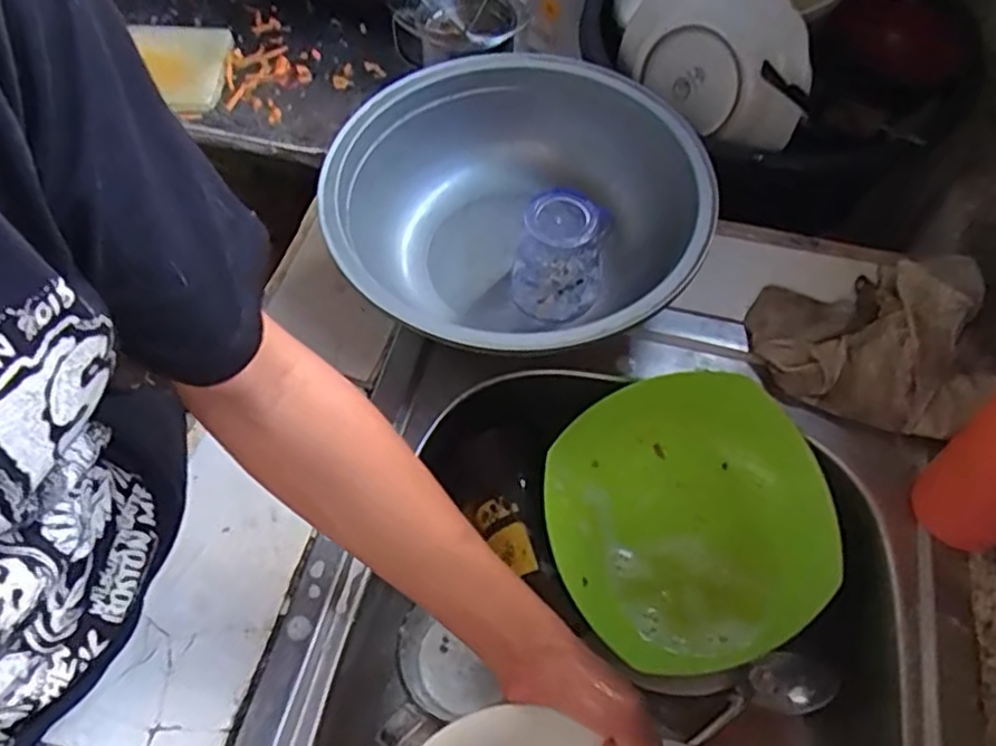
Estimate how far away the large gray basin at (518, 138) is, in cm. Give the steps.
Edges: (318, 204), (718, 204)
Real size ≈ 34.2 cm
Size in the image = 718 − 318 = 400 px
Focal length ≈ 710 px
Distance from the camera = focal length × real size ÷ size in the image = 710 × 34.2 ÷ 400 = 60.7 cm
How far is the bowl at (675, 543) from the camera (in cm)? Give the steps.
Edges: (693, 371), (693, 676)
Real size ≈ 23.8 cm
Size in the image = 676 − 371 = 305 px
Distance from the camera = focal length × real size ÷ size in the image = 710 × 23.8 ÷ 305 = 55.4 cm
